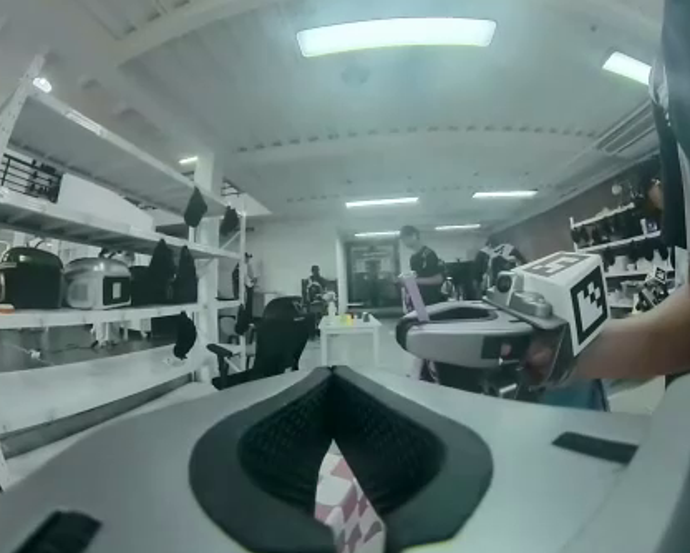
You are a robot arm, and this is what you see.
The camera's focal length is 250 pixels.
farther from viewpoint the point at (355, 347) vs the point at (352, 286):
the point at (352, 286)
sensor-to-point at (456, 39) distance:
106cm
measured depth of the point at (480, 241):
581cm
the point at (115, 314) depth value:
92cm
